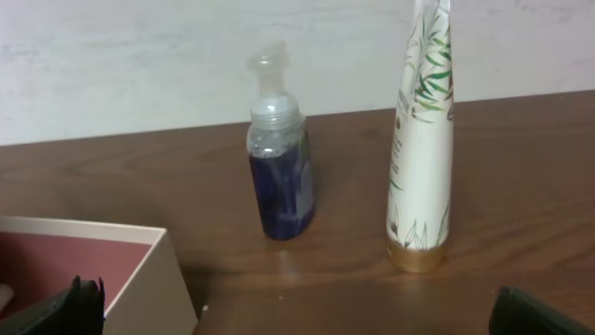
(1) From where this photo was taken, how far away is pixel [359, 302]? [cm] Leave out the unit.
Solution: 30
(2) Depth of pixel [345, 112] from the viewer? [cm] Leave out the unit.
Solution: 60
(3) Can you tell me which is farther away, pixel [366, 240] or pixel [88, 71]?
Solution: pixel [88, 71]
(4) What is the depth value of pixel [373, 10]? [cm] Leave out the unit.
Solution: 52
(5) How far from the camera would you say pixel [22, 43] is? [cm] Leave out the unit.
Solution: 54
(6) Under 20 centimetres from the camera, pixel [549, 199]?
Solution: no
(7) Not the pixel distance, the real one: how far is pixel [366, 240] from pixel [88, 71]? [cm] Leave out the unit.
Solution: 46
